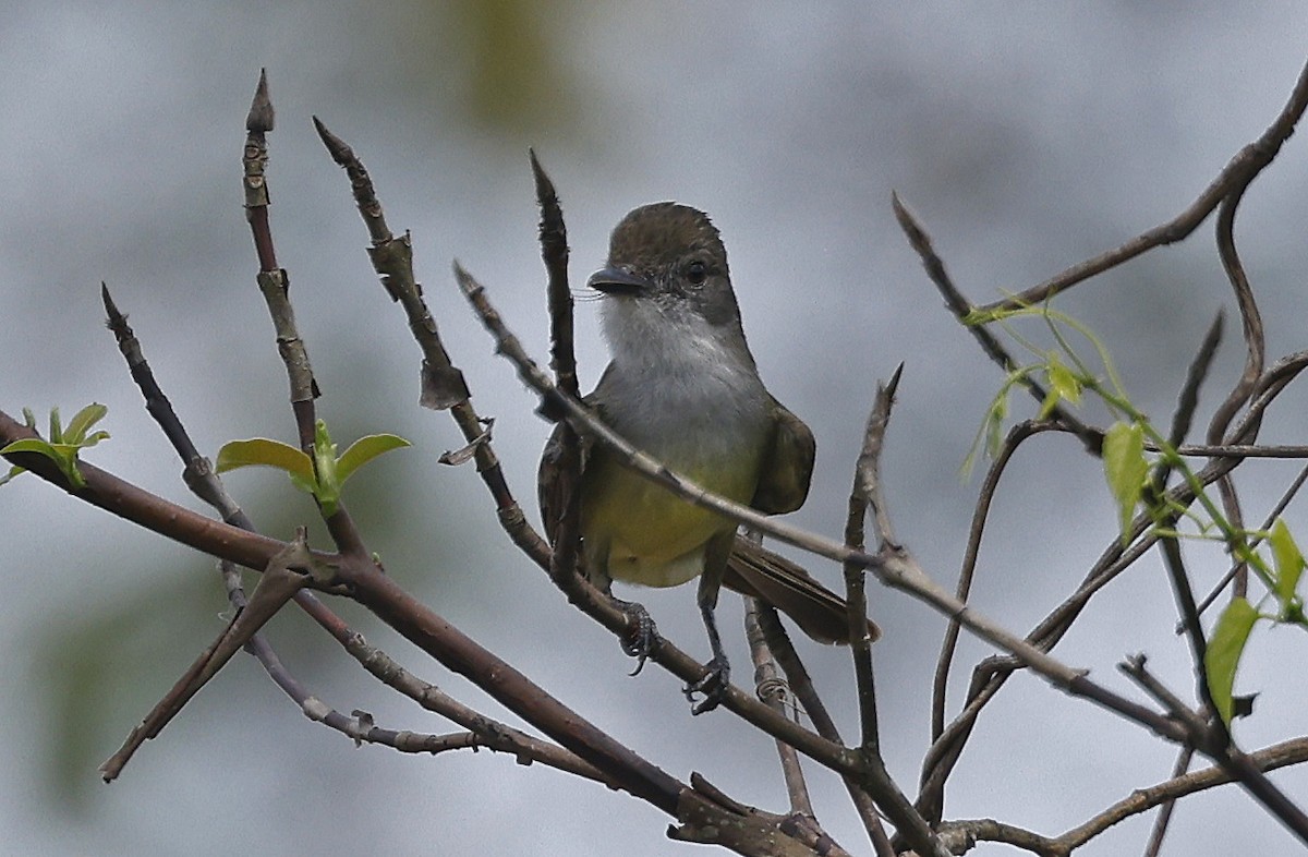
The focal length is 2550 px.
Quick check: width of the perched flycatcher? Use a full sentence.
The real width of the perched flycatcher is roughly 67 millimeters.

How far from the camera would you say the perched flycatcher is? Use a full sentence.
The estimated depth of the perched flycatcher from the camera is 663 millimeters.

